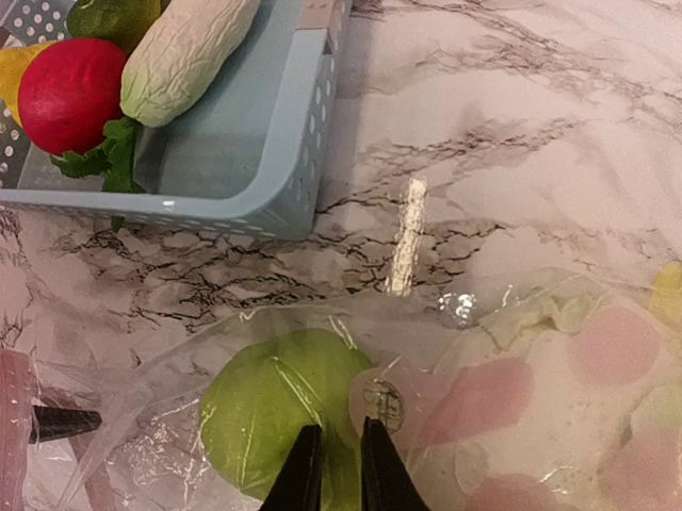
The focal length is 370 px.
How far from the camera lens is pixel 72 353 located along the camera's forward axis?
0.194 m

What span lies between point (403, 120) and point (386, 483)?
6.56 inches

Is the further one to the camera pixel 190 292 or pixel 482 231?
pixel 190 292

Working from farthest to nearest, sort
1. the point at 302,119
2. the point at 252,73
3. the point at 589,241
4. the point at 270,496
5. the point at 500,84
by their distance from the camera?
the point at 252,73 → the point at 500,84 → the point at 589,241 → the point at 302,119 → the point at 270,496

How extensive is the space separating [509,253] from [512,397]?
0.273 feet

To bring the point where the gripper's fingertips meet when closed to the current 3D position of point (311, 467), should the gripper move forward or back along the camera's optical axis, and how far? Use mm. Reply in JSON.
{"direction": "back", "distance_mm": 23}

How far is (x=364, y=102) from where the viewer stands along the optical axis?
0.612 ft

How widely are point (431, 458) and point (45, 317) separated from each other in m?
0.259

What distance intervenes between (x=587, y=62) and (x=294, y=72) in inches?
7.59

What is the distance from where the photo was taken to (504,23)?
181 millimetres

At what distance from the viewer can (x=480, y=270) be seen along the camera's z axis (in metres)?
0.162

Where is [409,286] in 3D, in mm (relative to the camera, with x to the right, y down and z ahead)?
(35, 16, 166)

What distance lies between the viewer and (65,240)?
21.0 centimetres

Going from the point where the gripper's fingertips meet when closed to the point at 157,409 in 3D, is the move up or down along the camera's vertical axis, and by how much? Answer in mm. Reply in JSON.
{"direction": "down", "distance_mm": 36}

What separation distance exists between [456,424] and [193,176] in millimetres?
178

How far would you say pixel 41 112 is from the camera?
0.150 metres

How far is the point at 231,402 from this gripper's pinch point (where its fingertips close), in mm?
34

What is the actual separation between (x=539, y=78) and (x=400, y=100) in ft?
0.281

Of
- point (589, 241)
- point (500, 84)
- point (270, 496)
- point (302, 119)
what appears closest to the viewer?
point (270, 496)

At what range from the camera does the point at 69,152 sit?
14.9cm

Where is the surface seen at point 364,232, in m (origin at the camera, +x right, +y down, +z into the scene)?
(0.015, -0.010, 0.174)

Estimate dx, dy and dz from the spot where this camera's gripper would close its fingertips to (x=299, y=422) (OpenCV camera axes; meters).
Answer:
(-0.012, -0.004, 0.002)

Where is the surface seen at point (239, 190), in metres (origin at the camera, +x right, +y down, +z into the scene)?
(-0.049, -0.033, 0.187)

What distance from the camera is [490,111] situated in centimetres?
17.4

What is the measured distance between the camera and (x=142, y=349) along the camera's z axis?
7.28 inches

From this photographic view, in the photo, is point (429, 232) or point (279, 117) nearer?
point (279, 117)

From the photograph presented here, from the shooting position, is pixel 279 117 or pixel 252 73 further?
pixel 252 73
